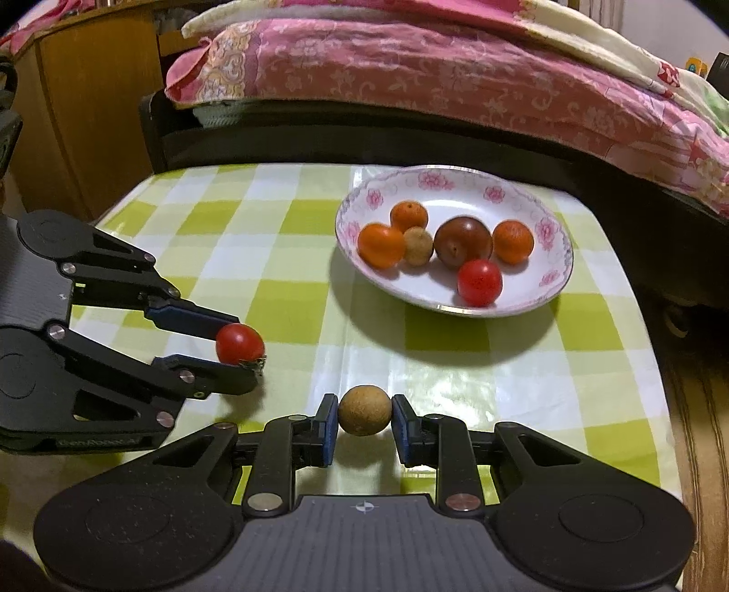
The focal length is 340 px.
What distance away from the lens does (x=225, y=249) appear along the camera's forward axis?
0.890 feet

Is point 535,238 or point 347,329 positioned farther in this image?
point 535,238

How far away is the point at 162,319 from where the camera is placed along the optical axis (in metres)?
0.150

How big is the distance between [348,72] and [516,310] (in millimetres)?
290

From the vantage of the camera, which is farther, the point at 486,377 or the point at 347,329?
the point at 347,329

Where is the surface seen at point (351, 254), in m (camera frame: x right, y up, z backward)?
(-0.011, 0.043, -0.219)

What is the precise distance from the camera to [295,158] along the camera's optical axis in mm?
356

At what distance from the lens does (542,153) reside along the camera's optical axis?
0.983 ft

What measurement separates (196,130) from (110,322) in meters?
0.278

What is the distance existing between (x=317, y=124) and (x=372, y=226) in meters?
0.202

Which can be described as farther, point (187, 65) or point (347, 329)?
point (187, 65)

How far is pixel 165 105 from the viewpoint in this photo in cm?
32.4

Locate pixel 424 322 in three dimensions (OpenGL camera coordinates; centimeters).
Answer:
(3.8, -0.1, -22.2)

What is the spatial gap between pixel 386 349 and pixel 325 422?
0.103 m

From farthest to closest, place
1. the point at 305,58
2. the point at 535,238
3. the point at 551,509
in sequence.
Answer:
the point at 305,58 → the point at 535,238 → the point at 551,509

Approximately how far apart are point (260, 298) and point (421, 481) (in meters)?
0.165

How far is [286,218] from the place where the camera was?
29.6 centimetres

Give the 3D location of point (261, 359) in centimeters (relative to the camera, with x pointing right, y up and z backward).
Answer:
(-5.7, -2.1, -17.4)

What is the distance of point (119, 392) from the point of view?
0.101 m

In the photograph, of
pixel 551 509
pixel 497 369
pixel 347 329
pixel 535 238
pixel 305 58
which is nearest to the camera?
pixel 551 509

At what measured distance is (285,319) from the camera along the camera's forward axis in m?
0.225

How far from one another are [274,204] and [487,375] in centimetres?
25.0

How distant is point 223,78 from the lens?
11.83 inches
